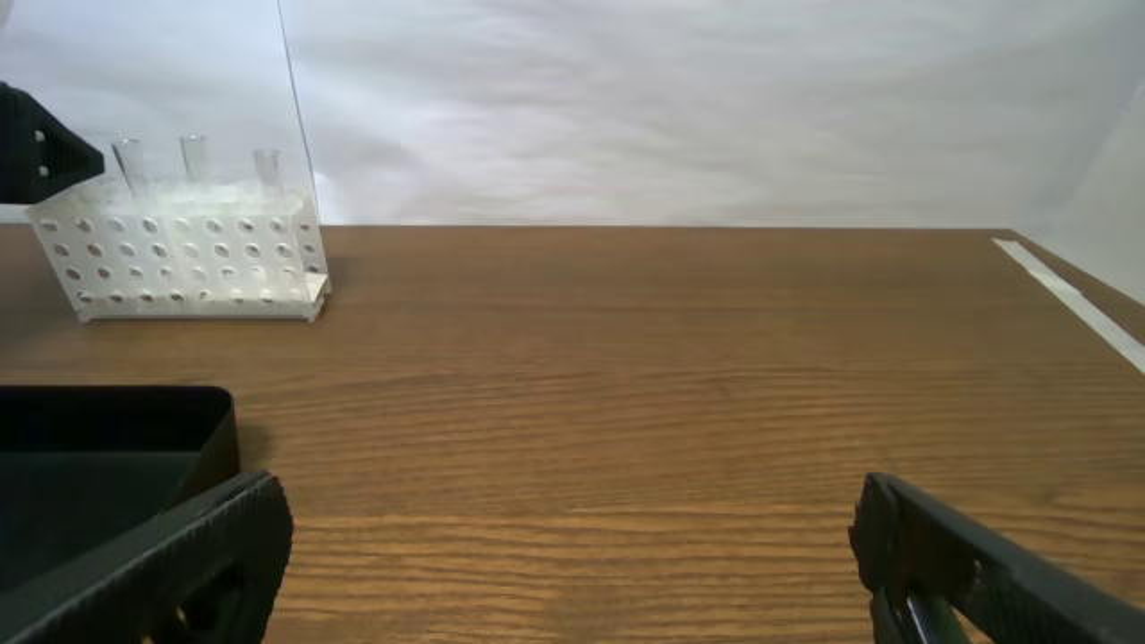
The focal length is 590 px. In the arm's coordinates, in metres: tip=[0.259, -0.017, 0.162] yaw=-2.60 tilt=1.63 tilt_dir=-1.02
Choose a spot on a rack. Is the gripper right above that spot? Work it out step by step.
Rack: at (179, 260)
Where the gripper would land: below the image
Offset right in the image ≈ -0.310 m
Offset up in the image ≈ 0.305 m
Image right, in the arm's axes = (cos(yaw), sin(yaw)) = (cos(-2.60), sin(-2.60)) = (-0.857, -0.516)
Image up, in the arm's axes = (-sin(yaw), cos(yaw)) = (0.516, -0.857)
Move = offset right × image right + offset up × image up = -0.310 × (-0.857, -0.516) + 0.305 × (0.516, -0.857) = (0.423, -0.101) m
New position = tip + move = (0.259, -0.017) + (0.423, -0.101) = (0.682, -0.118) m
Length of the move = √(0.423² + (-0.101)²) = 0.435 m
Lined up (within 0.02 m)? 0.435 ≥ 0.02, so no
